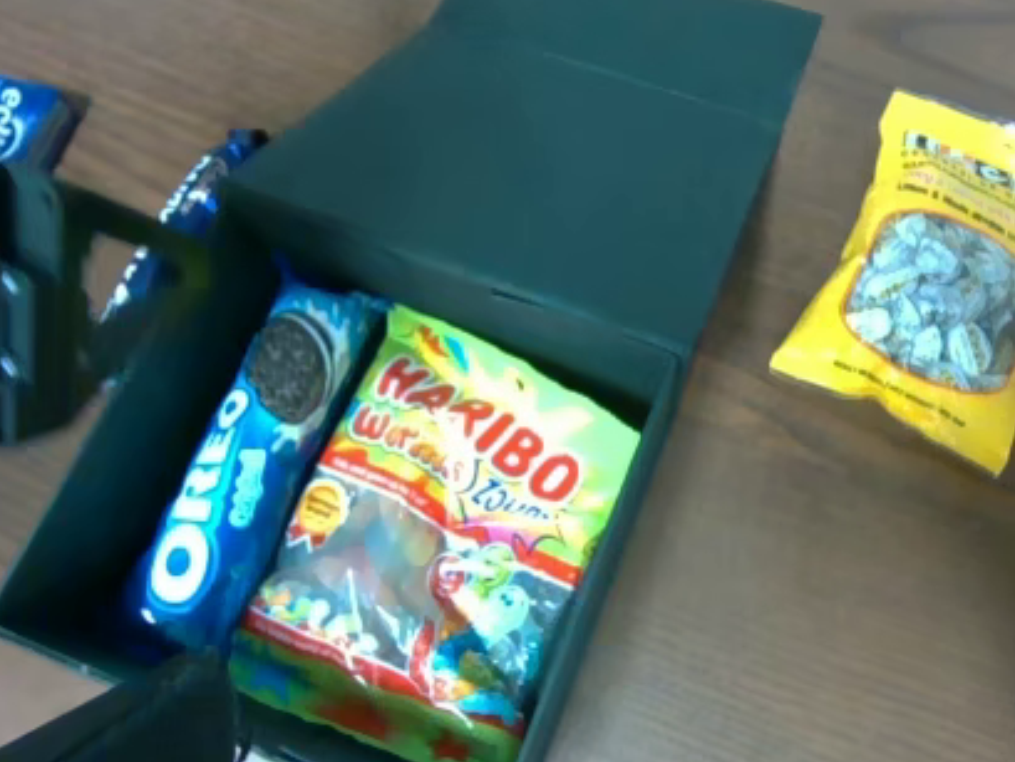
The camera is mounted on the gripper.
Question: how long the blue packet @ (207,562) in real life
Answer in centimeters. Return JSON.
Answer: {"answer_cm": 15.4}

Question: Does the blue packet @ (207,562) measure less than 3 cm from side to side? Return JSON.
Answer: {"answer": false}

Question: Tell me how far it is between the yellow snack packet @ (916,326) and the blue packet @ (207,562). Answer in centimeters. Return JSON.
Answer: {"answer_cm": 31.2}

